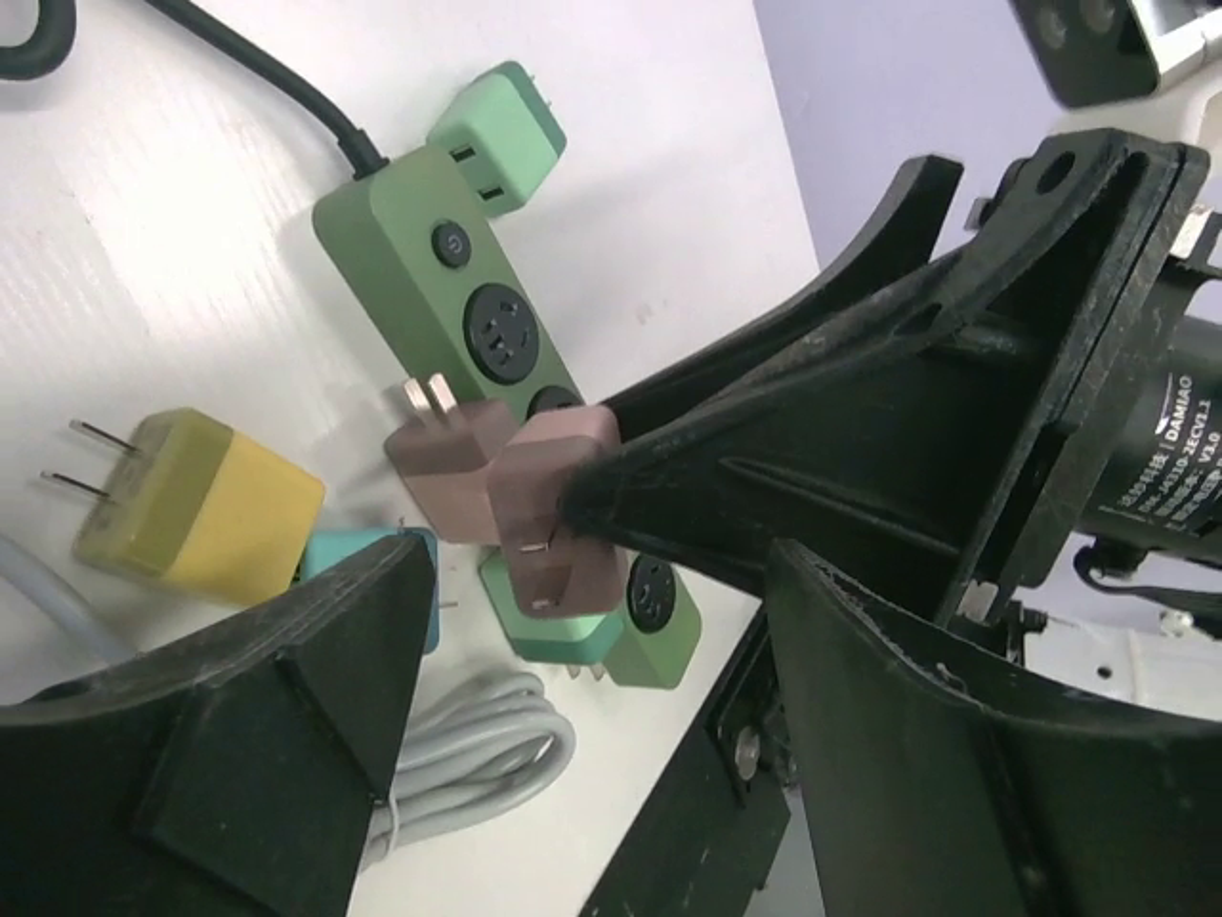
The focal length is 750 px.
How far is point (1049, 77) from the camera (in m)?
0.181
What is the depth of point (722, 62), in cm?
50.2
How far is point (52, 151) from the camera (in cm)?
18.3
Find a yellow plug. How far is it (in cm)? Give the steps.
Position in the image: (201, 514)
Opposite edges: (156, 582), (204, 414)
Apparent span = √((204 - 156)² + (582 - 414)²) = 175 px
True span ≈ 4.1 cm
Depth = focal length × true span / apparent span = 750 × 4.1 / 175 = 17.6 cm
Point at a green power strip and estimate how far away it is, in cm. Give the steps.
Position in the image: (405, 230)
Opposite edges: (372, 174), (499, 399)
Apparent span = √((499 - 372)² + (399 - 174)²) = 258 px
True span ≈ 8.2 cm
Depth = focal length × true span / apparent span = 750 × 8.2 / 258 = 23.8 cm
